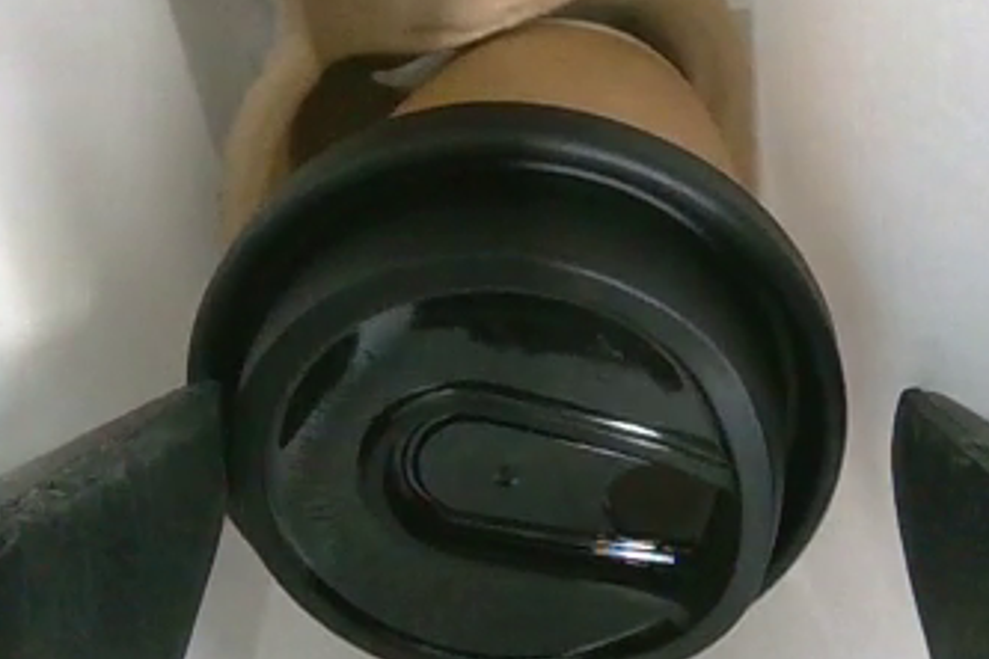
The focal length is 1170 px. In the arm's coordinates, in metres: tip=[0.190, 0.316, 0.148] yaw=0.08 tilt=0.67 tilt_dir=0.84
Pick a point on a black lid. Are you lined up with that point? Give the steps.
Black lid: at (524, 354)
Spot straight below the gripper: (554, 417)
Error right in the image ≈ -0.009 m
Error up in the image ≈ 0.016 m
Image right, in the arm's axes = (cos(yaw), sin(yaw)) = (cos(0.08), sin(0.08)) = (0.997, 0.080)
Image up, in the arm's axes = (-sin(yaw), cos(yaw)) = (-0.080, 0.997)
Move = error right × image right + error up × image up = -0.009 × (0.997, 0.080) + 0.016 × (-0.080, 0.997) = (-0.010, 0.015) m
New position = tip + move = (0.190, 0.316) + (-0.010, 0.015) = (0.180, 0.331) m
Distance to move = √((-0.010)² + 0.015²) = 0.018 m
Lined up (within 0.02 m)? 0.018 < 0.02, so yes
